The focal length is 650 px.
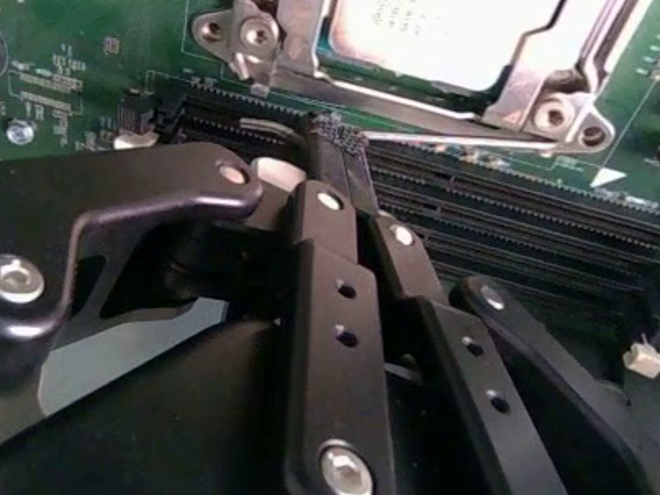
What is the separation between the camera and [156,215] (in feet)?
0.307

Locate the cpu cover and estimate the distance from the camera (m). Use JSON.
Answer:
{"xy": [595, 51], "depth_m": 0.137}

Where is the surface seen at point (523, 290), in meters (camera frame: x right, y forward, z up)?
(0.054, 0.190, -0.012)

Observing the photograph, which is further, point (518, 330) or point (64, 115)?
point (64, 115)

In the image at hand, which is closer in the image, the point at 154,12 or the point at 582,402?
the point at 582,402

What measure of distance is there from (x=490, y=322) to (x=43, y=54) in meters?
0.130

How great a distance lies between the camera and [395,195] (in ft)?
0.569

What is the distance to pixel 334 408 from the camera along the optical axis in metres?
0.072

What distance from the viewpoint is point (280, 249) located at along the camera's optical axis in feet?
0.349

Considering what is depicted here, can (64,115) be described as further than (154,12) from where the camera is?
Yes

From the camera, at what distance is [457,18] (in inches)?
5.29

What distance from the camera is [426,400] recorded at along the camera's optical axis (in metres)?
0.093

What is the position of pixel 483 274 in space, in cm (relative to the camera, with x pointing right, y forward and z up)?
(4.3, 18.8, -0.7)

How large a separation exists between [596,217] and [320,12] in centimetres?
8.8

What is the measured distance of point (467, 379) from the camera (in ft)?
0.293

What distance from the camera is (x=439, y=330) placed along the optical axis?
0.323ft

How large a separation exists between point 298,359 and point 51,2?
12.4 centimetres

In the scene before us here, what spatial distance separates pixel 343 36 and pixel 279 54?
0.016m
